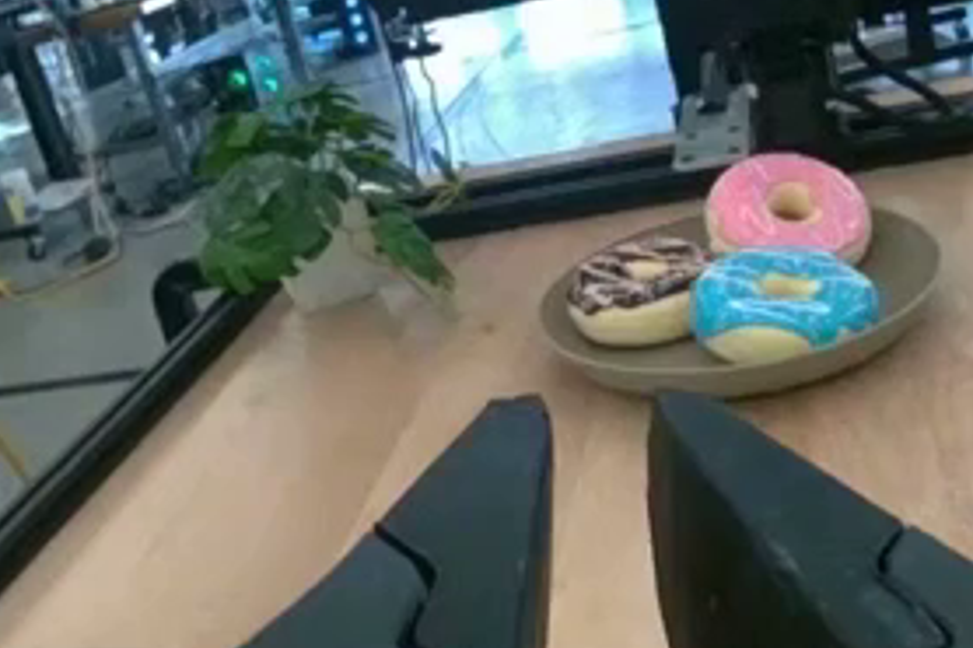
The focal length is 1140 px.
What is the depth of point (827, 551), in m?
0.071
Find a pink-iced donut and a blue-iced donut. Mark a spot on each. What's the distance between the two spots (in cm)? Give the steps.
Pink-iced donut: at (789, 204), depth ≈ 57.6 cm
Blue-iced donut: at (778, 299), depth ≈ 50.4 cm
Difference across the image ≈ 4.9 cm
Depth difference = 57.6 − 50.4 = 7.2 cm
Total distance = √(difference across the image² + depth difference²) = √(4.9² + 7.2²) = 8.7 cm
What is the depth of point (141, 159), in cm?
435.1
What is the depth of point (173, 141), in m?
4.261
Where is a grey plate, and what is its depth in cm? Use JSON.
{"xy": [911, 260], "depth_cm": 55.4}
